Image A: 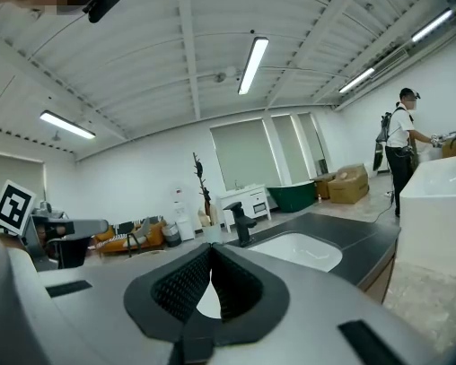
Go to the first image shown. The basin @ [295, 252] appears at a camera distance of 1.5 feet.
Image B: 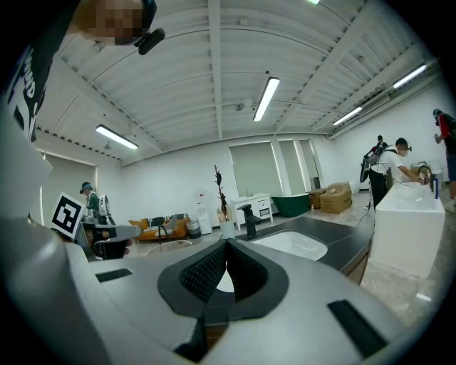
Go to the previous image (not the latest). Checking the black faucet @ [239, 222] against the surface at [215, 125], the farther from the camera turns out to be the surface at [215, 125].
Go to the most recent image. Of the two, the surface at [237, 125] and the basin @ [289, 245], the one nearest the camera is the basin @ [289, 245].
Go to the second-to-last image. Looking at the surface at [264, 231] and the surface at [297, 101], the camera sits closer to the surface at [264, 231].
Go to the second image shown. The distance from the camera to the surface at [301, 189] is 11.2 feet.
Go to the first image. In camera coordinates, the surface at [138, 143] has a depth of 9.2 feet.
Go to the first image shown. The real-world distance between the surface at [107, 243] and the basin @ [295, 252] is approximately 10.9 feet.
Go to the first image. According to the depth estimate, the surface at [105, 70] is 3.3 feet from the camera.
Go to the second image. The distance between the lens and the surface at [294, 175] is 11.3 feet.
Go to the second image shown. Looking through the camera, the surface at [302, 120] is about 9.3 feet away.
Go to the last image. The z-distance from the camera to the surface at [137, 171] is 9.8 feet.
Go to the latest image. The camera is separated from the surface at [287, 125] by 10.5 feet.
